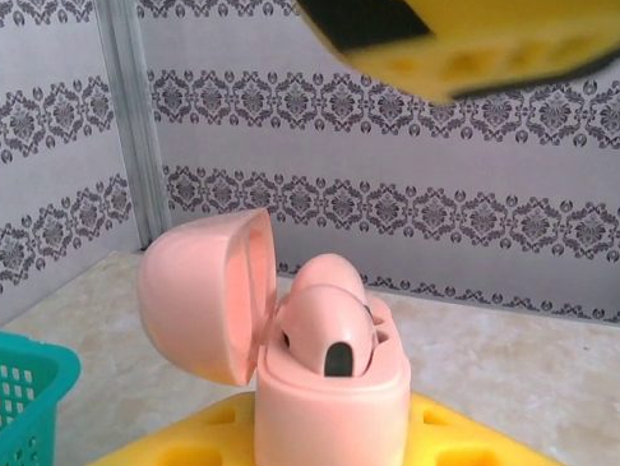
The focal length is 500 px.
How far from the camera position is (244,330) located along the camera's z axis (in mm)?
69

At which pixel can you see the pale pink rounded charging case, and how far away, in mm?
[332,443], 57 mm

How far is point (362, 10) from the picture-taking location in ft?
0.256

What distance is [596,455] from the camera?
1.220 feet

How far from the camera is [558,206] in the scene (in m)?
0.565

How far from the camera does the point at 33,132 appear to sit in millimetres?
576

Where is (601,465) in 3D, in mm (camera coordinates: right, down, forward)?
(218, 174, 363)

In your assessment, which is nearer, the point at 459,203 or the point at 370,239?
the point at 459,203

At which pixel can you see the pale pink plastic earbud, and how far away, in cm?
(329, 331), 6.0 cm

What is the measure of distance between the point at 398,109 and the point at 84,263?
45.1 centimetres

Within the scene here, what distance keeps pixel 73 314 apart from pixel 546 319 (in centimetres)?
52.9

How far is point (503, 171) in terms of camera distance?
22.51 inches

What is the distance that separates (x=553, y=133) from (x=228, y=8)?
40.2cm

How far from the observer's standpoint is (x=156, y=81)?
0.683 m

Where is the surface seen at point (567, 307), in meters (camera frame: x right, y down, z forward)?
(0.318, 0.091, 0.608)

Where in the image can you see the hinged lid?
(207, 295)

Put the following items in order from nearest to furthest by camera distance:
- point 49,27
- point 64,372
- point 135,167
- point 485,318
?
point 64,372 → point 485,318 → point 49,27 → point 135,167

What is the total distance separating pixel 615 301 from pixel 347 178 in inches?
14.03

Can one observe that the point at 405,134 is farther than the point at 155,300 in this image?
Yes

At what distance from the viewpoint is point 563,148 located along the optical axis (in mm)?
539
